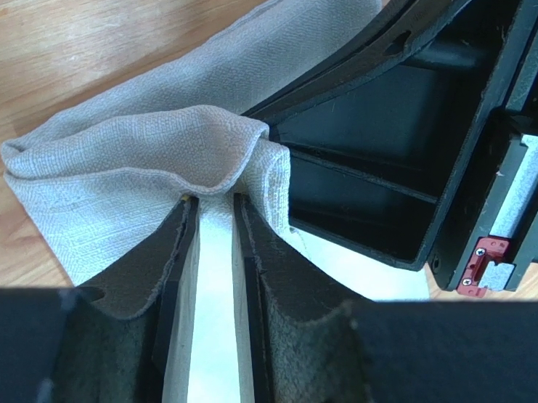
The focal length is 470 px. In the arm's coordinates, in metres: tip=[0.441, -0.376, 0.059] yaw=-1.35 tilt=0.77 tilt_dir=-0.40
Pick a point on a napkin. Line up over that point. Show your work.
Napkin: at (130, 157)
Where the gripper would land: (216, 206)
Gap right in the picture ≈ -0.020 m
Gap up in the picture ≈ 0.013 m
Picture right, in the arm's axes = (cos(yaw), sin(yaw)) = (cos(-1.35), sin(-1.35)) = (0.219, -0.976)
Picture up, in the arm's axes = (-sin(yaw), cos(yaw)) = (0.976, 0.219)
Move = gap right * picture right + gap up * picture up = -0.020 * (0.219, -0.976) + 0.013 * (0.976, 0.219) = (0.008, 0.022) m
Target = tip + move = (0.441, -0.376) + (0.008, 0.022) = (0.449, -0.354) m
Distance to move = sqrt(0.008^2 + 0.022^2) = 0.023 m
Lined up before the move (within 0.02 m)? 0.023 >= 0.02, so no
